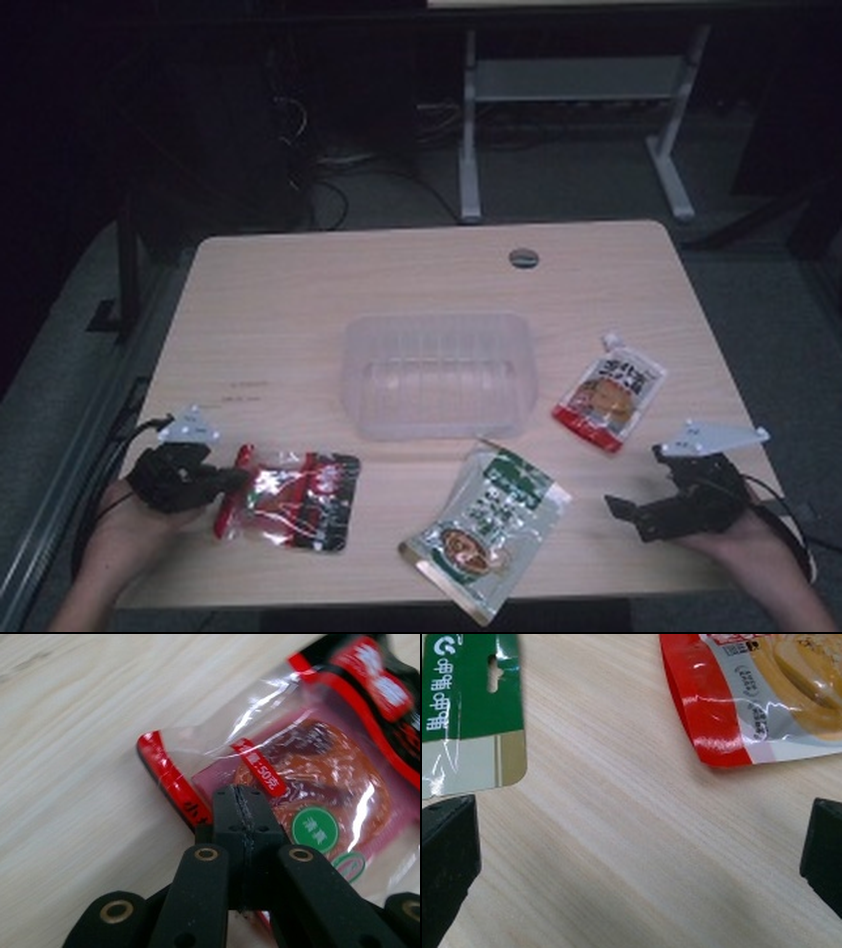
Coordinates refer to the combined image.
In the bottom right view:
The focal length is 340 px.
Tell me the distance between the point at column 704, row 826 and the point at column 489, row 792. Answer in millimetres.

The Euclidean distance from the point at column 704, row 826 to the point at column 489, row 792 measures 89 millimetres.

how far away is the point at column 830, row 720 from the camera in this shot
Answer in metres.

Along the camera's viewing axis, the point at column 830, row 720 is 0.148 metres out.

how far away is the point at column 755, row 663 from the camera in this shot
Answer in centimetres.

Relative to the camera, the point at column 755, row 663 sits at a depth of 15.3 centimetres.

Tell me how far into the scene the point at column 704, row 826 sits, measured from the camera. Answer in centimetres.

Relative to the camera, the point at column 704, row 826 sits at a depth of 13.5 centimetres.

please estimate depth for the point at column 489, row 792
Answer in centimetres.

Along the camera's viewing axis, the point at column 489, row 792 is 14.0 centimetres out.

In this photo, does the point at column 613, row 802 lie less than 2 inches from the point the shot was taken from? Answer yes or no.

no

